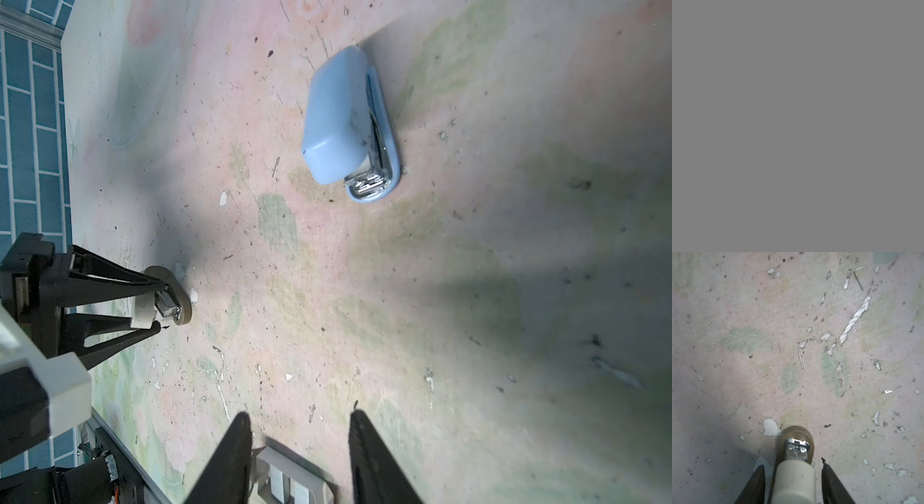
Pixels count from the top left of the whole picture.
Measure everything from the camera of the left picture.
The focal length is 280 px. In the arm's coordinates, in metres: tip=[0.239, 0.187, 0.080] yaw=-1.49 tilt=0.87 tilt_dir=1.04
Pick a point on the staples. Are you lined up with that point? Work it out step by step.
Staples: pixel (291, 480)
Where the gripper would land if lowered vertically: (386, 369)
Offset right in the image: about -0.061 m
Offset up in the image: about -0.080 m
Image right, in the arm's axes = (cos(yaw), sin(yaw)) = (cos(-1.49), sin(-1.49)) = (0.081, -0.997)
Image up, in the arm's axes = (-sin(yaw), cos(yaw)) = (0.997, 0.081)
Move = offset right * image right + offset up * image up = -0.061 * (0.081, -0.997) + (-0.080) * (0.997, 0.081) = (-0.085, 0.054) m
Target = tip + move = (0.239, 0.187) + (-0.085, 0.054) = (0.154, 0.241) m
Length of the move = sqrt((-0.085)^2 + 0.054^2) = 0.101 m
Lined up (within 0.02 m)? 0.101 >= 0.02, so no
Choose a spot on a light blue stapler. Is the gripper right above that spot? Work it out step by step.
Light blue stapler: pixel (343, 118)
Where the gripper would land if lowered vertically: (386, 369)
Offset right in the image: about 0.005 m (measured in the arm's xy plane; from this camera angle, the point appears left of the landing spot)
Offset up in the image: about 0.101 m
Image right, in the arm's axes = (cos(yaw), sin(yaw)) = (cos(-1.49), sin(-1.49)) = (0.081, -0.997)
Image up, in the arm's axes = (-sin(yaw), cos(yaw)) = (0.997, 0.081)
Move = offset right * image right + offset up * image up = 0.005 * (0.081, -0.997) + 0.101 * (0.997, 0.081) = (0.101, 0.003) m
Target = tip + move = (0.239, 0.187) + (0.101, 0.003) = (0.340, 0.190) m
Length of the move = sqrt(0.101^2 + 0.003^2) = 0.101 m
Lined up (within 0.02 m)? 0.101 >= 0.02, so no
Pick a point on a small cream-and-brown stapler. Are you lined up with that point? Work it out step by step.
Small cream-and-brown stapler: pixel (143, 312)
Where the gripper would land if lowered vertically: (386, 369)
Offset right in the image: about -0.193 m
Offset up in the image: about 0.010 m
Image right, in the arm's axes = (cos(yaw), sin(yaw)) = (cos(-1.49), sin(-1.49)) = (0.081, -0.997)
Image up, in the arm's axes = (-sin(yaw), cos(yaw)) = (0.997, 0.081)
Move = offset right * image right + offset up * image up = -0.193 * (0.081, -0.997) + 0.010 * (0.997, 0.081) = (-0.006, 0.193) m
Target = tip + move = (0.239, 0.187) + (-0.006, 0.193) = (0.233, 0.380) m
Length of the move = sqrt((-0.006)^2 + 0.193^2) = 0.193 m
Lined up (within 0.02 m)? 0.193 >= 0.02, so no
